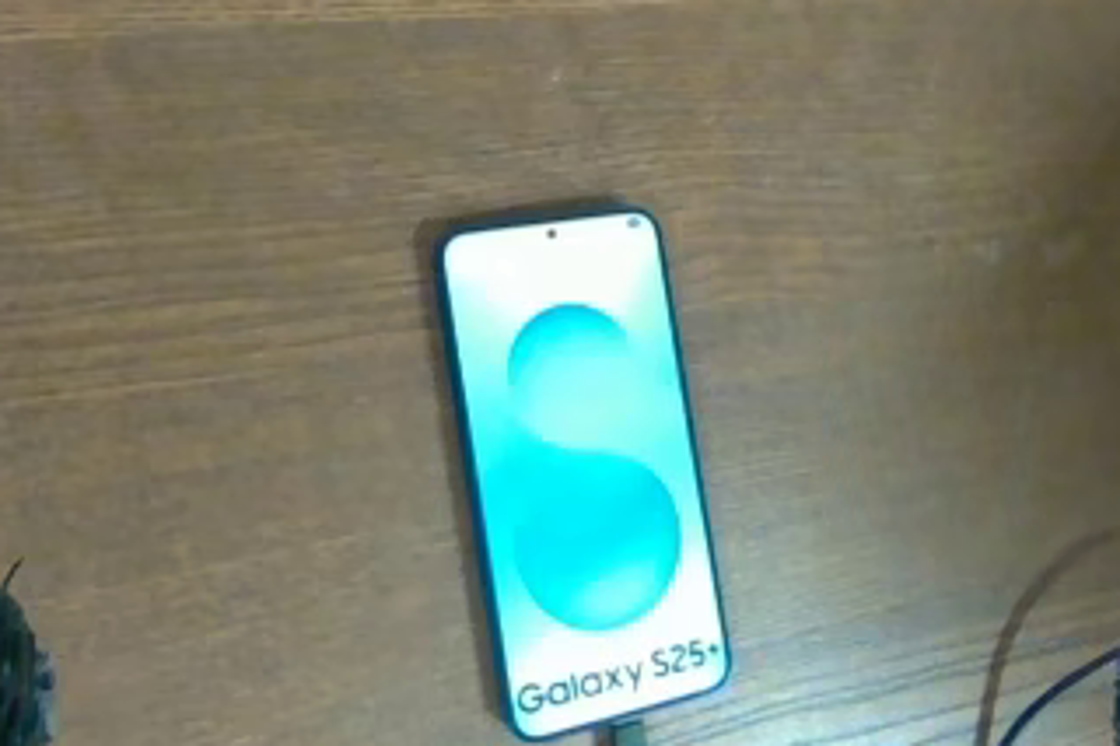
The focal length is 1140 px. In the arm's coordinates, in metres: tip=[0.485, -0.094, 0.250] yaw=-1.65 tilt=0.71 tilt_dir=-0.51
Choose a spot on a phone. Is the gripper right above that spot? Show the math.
Phone: pixel (579, 439)
Spot straight below the gripper: (293, 520)
Offset right in the picture ≈ 0.085 m
Offset up in the picture ≈ 0.026 m
Picture right, in the arm's axes = (cos(yaw), sin(yaw)) = (cos(-1.65), sin(-1.65)) = (-0.079, -0.997)
Picture up, in the arm's axes = (-sin(yaw), cos(yaw)) = (0.997, -0.079)
Move = offset right * picture right + offset up * picture up = 0.085 * (-0.079, -0.997) + 0.026 * (0.997, -0.079) = (0.019, -0.087) m
Goal = tip + move = (0.485, -0.094) + (0.019, -0.087) = (0.504, -0.181) m
Length of the move = sqrt(0.019^2 + (-0.087)^2) = 0.089 m
Lined up (within 0.02 m)? 0.089 >= 0.02, so no
